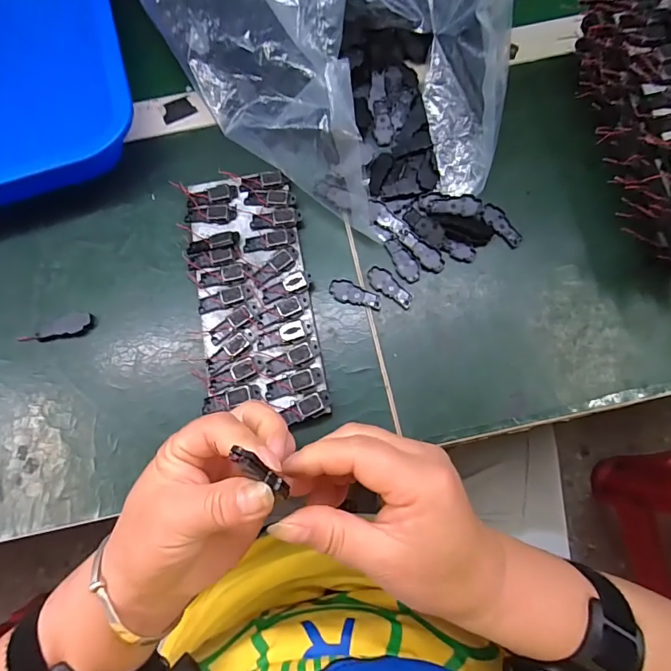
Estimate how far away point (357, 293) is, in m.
0.314
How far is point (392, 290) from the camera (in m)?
0.314
